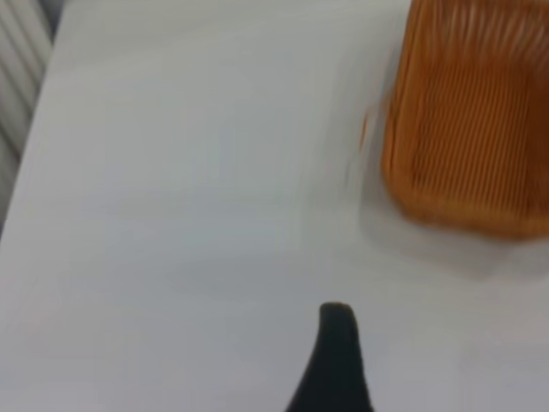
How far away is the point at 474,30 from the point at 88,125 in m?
0.46

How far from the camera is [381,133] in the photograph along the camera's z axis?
2.059 ft

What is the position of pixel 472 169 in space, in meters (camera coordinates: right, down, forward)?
(0.212, -0.039, 0.580)

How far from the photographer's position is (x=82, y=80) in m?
0.68

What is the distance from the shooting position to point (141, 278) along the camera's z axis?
53.6cm

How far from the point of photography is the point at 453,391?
18.63 inches

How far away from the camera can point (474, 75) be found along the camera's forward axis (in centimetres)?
64.9

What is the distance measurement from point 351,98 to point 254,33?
16.6cm

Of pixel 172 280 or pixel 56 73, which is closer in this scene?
pixel 172 280

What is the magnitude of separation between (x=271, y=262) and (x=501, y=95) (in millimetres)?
337

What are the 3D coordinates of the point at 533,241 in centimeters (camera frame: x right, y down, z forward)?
(26.0, 3.6, 54.6)

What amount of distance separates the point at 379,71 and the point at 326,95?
0.08 metres

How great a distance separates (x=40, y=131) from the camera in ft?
2.09

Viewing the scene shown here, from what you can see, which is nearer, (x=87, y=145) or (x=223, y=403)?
(x=223, y=403)

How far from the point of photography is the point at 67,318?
0.52 metres

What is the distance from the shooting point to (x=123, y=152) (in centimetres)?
61.8

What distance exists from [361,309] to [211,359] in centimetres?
14.7

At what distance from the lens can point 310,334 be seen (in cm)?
50.3

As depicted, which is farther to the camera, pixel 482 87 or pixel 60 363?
pixel 482 87

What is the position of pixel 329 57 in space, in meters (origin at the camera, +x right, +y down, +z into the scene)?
(0.070, -0.189, 0.693)

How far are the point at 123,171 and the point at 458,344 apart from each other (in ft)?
1.28
